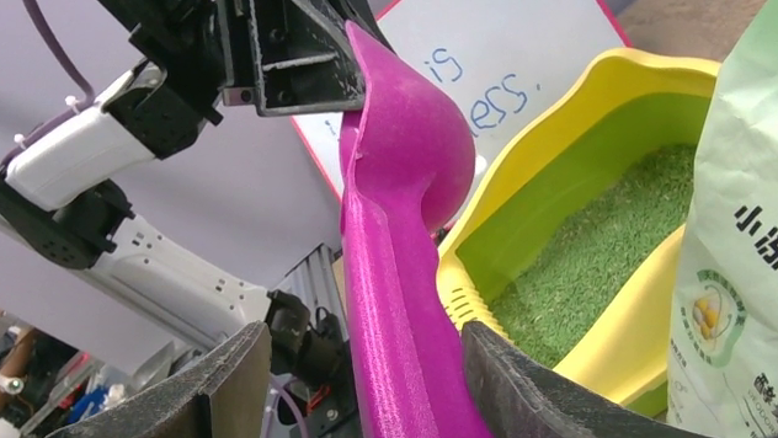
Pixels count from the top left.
In camera coordinates, the purple scoop near (x=405, y=145) has a depth of 6.3 inches.
In camera coordinates, the bag near (x=776, y=351) has a depth of 8.6 inches.
Relative to the gripper, the bag near (x=776, y=351) is on the right.
In this image, the purple scoop near (x=405, y=145) sits on the gripper's right.
